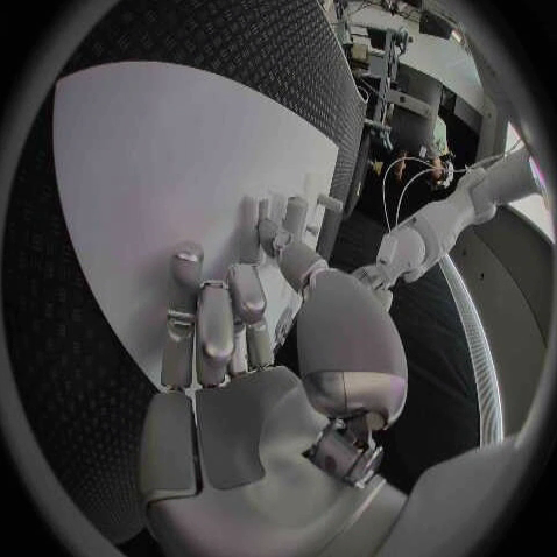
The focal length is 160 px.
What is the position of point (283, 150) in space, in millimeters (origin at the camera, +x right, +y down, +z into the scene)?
(6, -103, 138)

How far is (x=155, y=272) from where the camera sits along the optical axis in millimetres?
76

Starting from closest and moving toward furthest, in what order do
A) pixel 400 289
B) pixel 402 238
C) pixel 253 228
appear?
pixel 253 228, pixel 402 238, pixel 400 289

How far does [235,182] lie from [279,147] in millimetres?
60

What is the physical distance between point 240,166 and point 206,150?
0.103ft

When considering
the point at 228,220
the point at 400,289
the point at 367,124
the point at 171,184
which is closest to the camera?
the point at 171,184

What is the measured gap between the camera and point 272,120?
10.8 cm

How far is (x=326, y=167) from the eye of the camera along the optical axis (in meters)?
0.26

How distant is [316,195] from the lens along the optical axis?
0.834ft

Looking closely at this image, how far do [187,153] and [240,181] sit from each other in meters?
0.05

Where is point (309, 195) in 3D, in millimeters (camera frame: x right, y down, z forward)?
(48, -103, 226)

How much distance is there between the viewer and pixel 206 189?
88 millimetres

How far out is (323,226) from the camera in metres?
0.42

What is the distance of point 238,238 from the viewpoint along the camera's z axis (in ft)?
0.43

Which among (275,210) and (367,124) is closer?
(275,210)

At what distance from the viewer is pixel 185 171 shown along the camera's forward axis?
71 millimetres

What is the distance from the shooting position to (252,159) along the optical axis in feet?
0.36

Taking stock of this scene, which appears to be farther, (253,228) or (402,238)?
(402,238)

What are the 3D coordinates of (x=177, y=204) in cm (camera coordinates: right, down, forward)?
(-5.8, -3.4, 7.5)

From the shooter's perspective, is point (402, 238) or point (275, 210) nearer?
point (275, 210)

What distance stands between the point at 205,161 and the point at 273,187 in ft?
0.26

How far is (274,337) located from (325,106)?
36.8 cm

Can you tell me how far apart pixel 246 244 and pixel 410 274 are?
1.229ft
